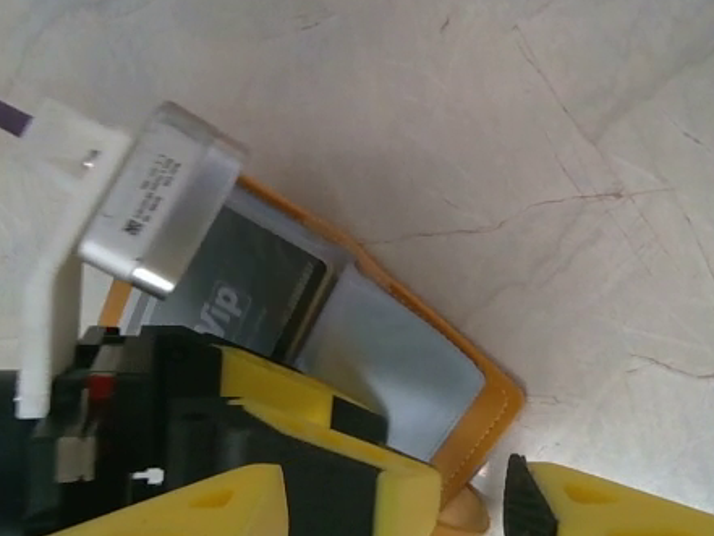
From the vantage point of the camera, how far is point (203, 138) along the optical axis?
14.9 cm

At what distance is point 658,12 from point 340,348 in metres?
0.147

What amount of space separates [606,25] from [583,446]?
11.9 centimetres

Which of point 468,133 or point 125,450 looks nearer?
point 125,450

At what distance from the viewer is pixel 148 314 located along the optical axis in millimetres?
268

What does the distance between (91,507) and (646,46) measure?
17.5 centimetres

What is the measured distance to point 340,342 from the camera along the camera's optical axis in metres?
0.233

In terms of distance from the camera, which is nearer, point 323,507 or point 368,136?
point 323,507

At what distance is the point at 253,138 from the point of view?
25.2 centimetres

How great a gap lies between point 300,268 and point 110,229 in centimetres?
9.2

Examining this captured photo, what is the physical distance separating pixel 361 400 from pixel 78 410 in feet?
0.353

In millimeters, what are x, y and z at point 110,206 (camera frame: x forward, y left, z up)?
(145, 55, 14)

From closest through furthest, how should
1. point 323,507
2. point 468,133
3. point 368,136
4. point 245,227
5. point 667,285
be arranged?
1. point 323,507
2. point 667,285
3. point 468,133
4. point 368,136
5. point 245,227

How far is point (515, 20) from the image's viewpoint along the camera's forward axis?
183 millimetres

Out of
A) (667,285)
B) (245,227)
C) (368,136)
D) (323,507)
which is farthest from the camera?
(245,227)

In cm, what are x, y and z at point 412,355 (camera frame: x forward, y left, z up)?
(21.5, -1.9, -2.9)

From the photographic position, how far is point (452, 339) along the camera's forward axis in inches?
8.09

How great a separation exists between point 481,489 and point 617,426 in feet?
0.170

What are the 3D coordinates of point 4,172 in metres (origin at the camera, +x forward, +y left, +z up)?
(0.380, 0.207, 0.056)

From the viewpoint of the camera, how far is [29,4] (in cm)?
34.5

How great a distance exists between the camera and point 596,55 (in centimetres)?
17.0

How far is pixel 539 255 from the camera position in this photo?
18.6 centimetres

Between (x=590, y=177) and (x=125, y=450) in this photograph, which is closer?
(x=125, y=450)
